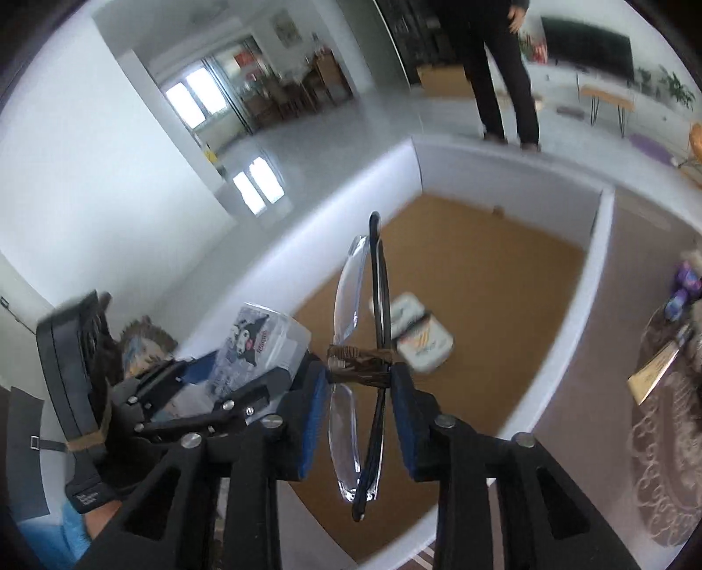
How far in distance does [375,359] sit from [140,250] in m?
2.450

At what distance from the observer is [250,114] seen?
3.296 metres

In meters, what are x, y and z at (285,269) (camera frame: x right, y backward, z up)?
(-0.080, -0.313, 0.038)

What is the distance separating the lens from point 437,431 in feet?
0.231

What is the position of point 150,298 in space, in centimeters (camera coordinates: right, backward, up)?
(-180.9, -193.3, 2.7)

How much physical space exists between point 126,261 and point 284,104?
321.5cm

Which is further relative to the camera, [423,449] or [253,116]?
[253,116]

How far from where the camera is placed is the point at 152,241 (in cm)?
177.3

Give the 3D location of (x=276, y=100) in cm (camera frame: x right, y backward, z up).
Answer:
(-119.5, -321.4, 308.1)

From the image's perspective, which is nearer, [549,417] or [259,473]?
[259,473]

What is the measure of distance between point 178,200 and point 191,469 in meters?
2.398

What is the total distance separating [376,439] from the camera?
10.5 centimetres

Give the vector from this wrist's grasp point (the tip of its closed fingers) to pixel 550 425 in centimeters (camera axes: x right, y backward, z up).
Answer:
(14.1, -1.5, -5.3)

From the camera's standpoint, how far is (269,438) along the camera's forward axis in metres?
0.068

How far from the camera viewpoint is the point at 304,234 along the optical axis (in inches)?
11.94

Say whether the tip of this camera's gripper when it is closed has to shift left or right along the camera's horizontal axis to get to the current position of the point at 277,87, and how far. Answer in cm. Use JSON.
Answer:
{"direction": "left", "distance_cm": 115.9}

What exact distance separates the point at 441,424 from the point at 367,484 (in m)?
0.056

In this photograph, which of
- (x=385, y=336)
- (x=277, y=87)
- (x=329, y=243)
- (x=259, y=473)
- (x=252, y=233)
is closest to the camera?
(x=259, y=473)

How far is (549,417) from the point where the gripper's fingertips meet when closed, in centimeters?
15.0

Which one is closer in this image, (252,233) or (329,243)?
(329,243)

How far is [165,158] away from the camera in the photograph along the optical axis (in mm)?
1560

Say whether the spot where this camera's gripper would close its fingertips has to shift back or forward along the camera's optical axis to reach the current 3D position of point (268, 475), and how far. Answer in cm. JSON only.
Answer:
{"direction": "back", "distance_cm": 7.4}

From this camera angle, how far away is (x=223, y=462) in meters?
0.061

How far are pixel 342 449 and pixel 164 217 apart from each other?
2.397 m

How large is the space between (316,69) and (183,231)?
116.64 inches

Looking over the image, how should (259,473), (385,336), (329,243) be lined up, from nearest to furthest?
1. (259,473)
2. (385,336)
3. (329,243)

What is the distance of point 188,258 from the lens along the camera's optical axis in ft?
6.678
